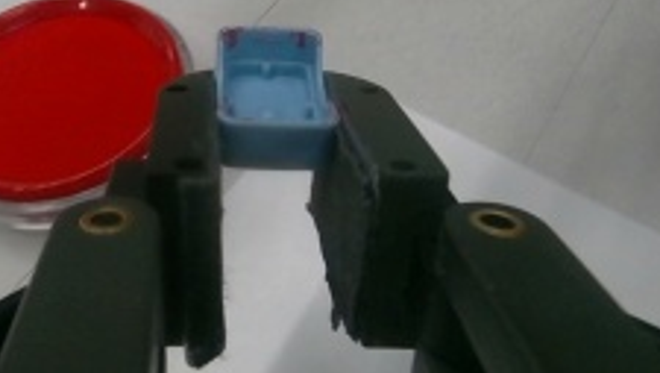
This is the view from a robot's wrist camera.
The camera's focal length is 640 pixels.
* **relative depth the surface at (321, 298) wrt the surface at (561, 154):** -26 millimeters
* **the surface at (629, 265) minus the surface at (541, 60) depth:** -36 millimeters
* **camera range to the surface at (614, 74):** 199 millimeters
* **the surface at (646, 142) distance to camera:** 185 millimeters
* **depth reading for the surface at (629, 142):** 185 millimeters
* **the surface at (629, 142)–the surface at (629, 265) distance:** 38 millimeters
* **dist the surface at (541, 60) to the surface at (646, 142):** 37 millimeters
